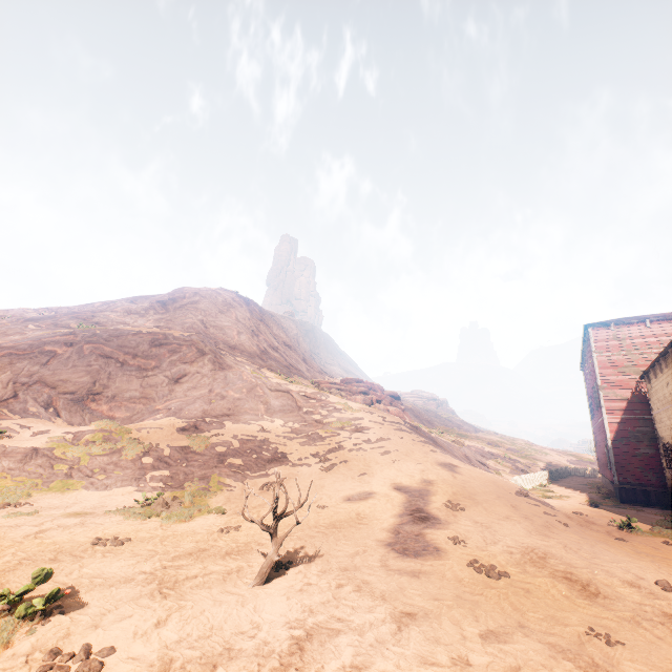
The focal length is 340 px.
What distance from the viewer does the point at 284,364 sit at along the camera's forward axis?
39406mm

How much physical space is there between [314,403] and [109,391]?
13261 mm

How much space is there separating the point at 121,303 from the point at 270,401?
89.0 feet

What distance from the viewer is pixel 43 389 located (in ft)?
63.7

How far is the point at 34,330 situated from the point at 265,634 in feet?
116

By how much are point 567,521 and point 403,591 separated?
9.57 m

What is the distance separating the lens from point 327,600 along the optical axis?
5.80m

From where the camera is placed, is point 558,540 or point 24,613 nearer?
point 24,613

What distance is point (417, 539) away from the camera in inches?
357

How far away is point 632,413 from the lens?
20641 mm

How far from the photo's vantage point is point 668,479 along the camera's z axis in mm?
17703

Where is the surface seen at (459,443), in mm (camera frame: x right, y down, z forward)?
(12209, 10650, 33250)

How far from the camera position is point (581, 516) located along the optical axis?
15203 millimetres

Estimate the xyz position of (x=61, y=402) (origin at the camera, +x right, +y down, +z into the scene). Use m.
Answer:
(-15.76, 3.83, 19.28)

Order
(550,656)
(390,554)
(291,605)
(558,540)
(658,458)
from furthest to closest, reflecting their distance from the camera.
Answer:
(658,458) > (558,540) > (390,554) > (291,605) > (550,656)

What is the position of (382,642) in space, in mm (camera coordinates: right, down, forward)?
(656, 4298, 4719)

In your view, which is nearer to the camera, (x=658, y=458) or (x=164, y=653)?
(x=164, y=653)

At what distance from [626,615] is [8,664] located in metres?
9.12

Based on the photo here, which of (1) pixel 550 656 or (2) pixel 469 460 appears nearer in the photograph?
(1) pixel 550 656

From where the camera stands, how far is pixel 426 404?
236 feet

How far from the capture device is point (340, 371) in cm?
7425

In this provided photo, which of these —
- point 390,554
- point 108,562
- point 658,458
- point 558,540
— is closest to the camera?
point 108,562

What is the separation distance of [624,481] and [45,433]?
103 feet
